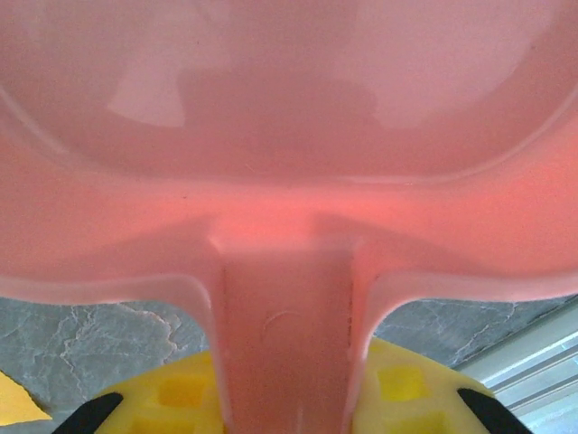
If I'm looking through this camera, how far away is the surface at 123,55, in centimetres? About 7 centimetres
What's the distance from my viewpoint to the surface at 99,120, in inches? About 3 inches
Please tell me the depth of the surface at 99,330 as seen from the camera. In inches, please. About 5 inches
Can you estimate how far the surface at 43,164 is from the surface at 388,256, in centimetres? About 7 centimetres
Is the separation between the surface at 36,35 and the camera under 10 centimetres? Yes
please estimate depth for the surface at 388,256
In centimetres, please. About 6 centimetres
